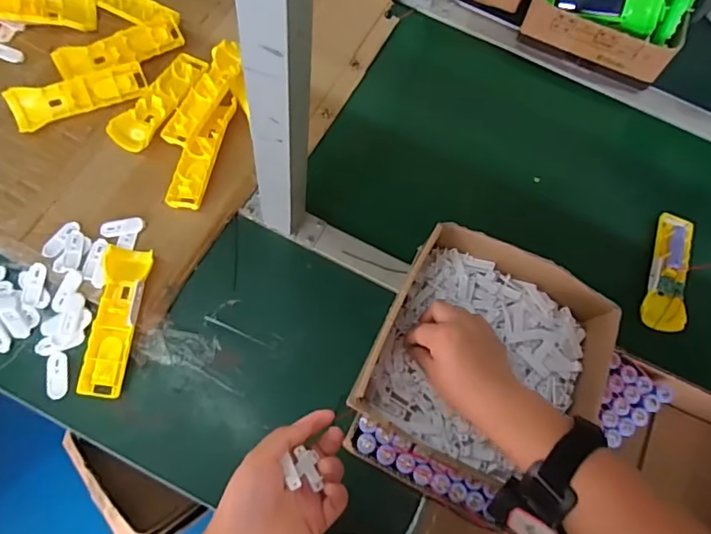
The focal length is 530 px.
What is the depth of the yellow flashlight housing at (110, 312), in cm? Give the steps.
Opposite edges: (130, 249), (99, 397)
Actual span ≈ 16.5 cm
Apparent span = √((130 - 99)² + (397 - 249)²) = 151 px
Depth = focal length · actual span / apparent span = 530 · 16.5 / 151 = 57.9 cm
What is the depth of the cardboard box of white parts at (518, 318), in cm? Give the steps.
Opposite edges: (388, 309), (599, 412)
Actual span ≈ 22.0 cm
Apparent span = √((599 - 388)² + (412 - 309)²) = 235 px
Depth = focal length · actual span / apparent span = 530 · 22.0 / 235 = 49.6 cm
